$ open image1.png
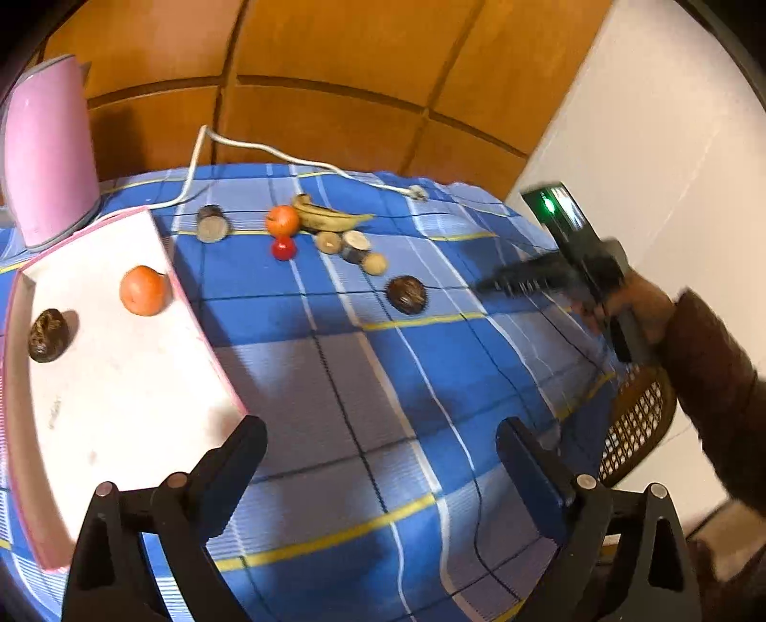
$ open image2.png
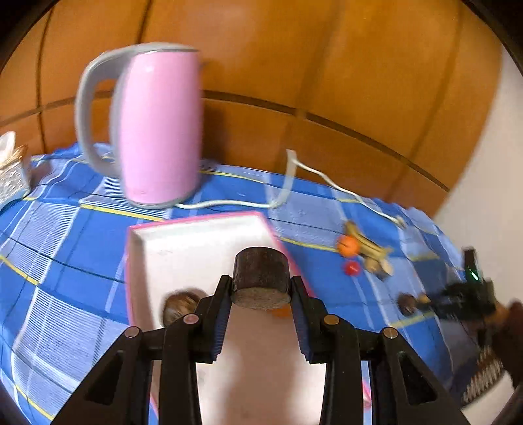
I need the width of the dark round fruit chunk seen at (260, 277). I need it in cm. 3.2 centimetres
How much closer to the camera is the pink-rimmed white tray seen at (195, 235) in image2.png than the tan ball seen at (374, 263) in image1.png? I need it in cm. 4.8 centimetres
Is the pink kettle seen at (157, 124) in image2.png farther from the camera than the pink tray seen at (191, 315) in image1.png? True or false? True
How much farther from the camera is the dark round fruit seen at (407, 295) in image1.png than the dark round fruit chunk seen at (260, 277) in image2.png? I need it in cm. 18.7 centimetres
